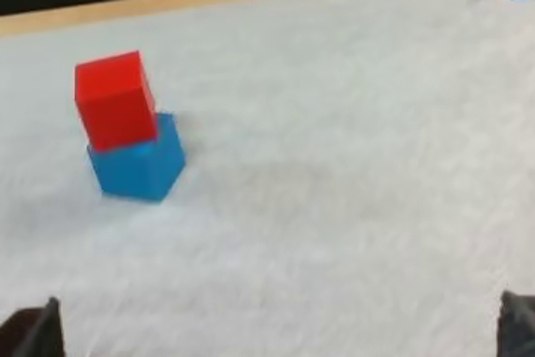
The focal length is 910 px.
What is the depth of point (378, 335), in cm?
43.1
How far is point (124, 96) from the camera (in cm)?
50.1
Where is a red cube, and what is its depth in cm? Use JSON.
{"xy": [112, 94], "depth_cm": 50.0}
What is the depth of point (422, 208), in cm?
49.5
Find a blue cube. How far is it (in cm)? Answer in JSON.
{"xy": [142, 169], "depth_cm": 52.4}
